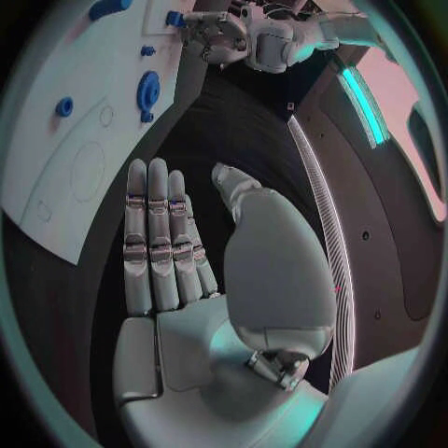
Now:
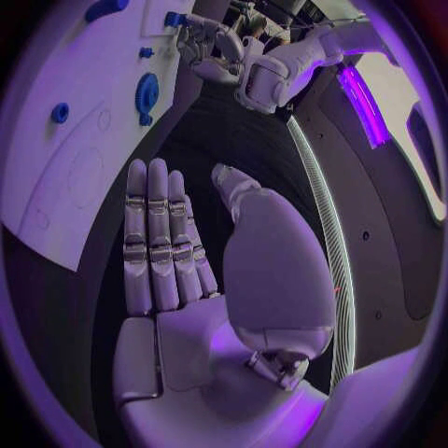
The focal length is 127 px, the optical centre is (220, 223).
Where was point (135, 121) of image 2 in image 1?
[137, 118]
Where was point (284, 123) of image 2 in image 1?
[284, 123]
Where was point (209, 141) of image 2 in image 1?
[209, 140]
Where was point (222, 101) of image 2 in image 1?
[223, 100]
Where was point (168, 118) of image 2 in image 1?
[169, 116]
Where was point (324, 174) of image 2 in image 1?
[324, 173]
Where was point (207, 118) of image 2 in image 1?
[208, 117]
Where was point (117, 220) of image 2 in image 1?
[117, 216]
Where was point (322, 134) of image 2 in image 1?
[322, 134]
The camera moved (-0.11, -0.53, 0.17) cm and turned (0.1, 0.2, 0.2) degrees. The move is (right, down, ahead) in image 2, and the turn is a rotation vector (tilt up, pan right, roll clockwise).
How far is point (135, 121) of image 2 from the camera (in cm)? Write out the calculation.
In image 1: (137, 118)
Lens distortion: too large to triangulate
Depth by eye ≈ 16.7 cm
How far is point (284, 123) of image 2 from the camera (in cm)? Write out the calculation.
In image 1: (284, 123)
Lens distortion: too large to triangulate
Depth by eye ≈ 215.2 cm
